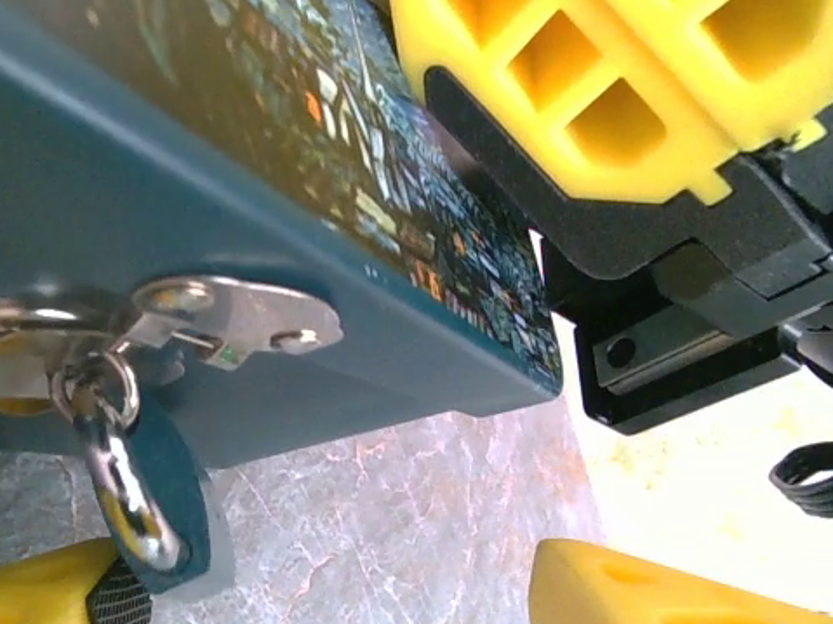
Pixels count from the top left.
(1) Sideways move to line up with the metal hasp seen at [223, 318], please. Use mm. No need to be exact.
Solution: 10mm to the left.
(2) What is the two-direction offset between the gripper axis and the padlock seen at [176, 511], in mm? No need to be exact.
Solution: 16mm to the left, then 23mm up.
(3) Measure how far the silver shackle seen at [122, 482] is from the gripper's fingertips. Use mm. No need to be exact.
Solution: Around 39mm.
